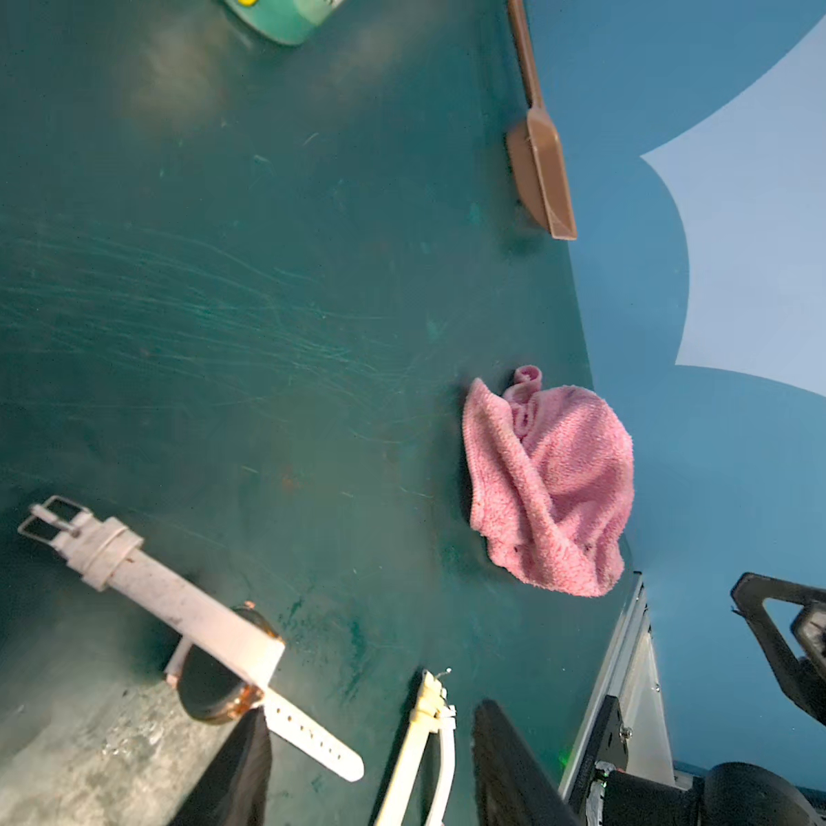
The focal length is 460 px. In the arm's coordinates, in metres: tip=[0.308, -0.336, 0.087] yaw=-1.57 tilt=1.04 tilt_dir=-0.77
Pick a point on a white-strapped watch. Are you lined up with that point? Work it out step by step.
White-strapped watch: pixel (186, 608)
Where the gripper would land if it went straight down: (260, 679)
Error right in the image ≈ -0.017 m
Error up in the image ≈ 0.017 m
Image right, in the arm's axes = (cos(yaw), sin(yaw)) = (cos(-1.57), sin(-1.57)) = (0.001, -1.000)
Image up, in the arm's axes = (-sin(yaw), cos(yaw)) = (1.000, 0.001)
Move = error right × image right + error up × image up = -0.017 × (0.001, -1.000) + 0.017 × (1.000, 0.001) = (0.017, 0.017) m
New position = tip + move = (0.308, -0.336) + (0.017, 0.017) = (0.325, -0.319) m
Distance to move = √(0.017² + 0.017²) = 0.024 m
Lined up (within 0.02 m)? 0.024 ≥ 0.02, so no
